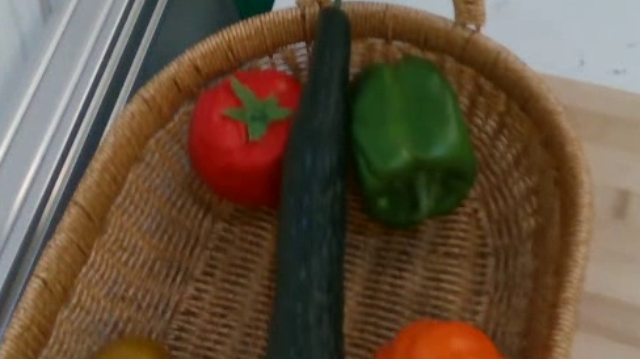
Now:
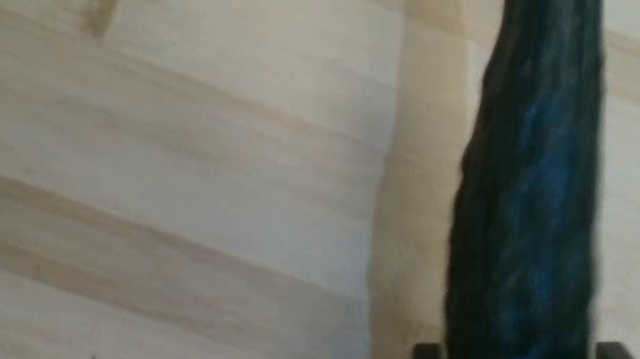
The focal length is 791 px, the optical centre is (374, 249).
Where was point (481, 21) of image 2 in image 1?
out of view
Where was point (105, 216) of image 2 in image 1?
out of view
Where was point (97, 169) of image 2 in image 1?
[634, 285]
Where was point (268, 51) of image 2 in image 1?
out of view
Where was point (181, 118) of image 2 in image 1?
out of view
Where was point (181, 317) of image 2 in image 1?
out of view
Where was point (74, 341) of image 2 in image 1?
out of view
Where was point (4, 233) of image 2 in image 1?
[594, 319]
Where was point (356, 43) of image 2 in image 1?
out of view
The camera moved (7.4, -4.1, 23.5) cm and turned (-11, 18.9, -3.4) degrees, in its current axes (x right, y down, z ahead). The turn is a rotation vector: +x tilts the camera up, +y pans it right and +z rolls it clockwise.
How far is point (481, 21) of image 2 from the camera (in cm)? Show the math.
Same point in image 1: out of view, so can't triangulate
Depth by eye: about 27.0 cm
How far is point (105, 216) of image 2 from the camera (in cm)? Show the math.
Same point in image 1: out of view, so can't triangulate
Depth by eye: about 22.6 cm
